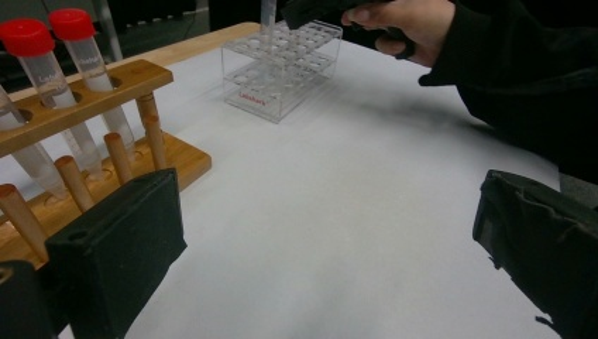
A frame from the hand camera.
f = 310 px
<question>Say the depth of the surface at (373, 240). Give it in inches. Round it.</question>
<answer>10 in</answer>
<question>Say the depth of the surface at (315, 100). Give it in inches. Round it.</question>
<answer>16 in</answer>
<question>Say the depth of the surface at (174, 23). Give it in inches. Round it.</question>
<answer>89 in</answer>
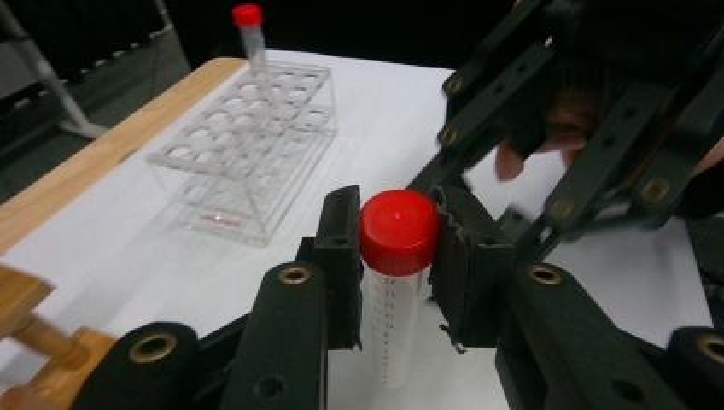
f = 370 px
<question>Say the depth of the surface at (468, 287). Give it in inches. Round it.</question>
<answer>3 in</answer>
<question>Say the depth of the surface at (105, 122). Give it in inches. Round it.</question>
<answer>63 in</answer>
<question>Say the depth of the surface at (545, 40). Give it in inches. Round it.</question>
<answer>6 in</answer>
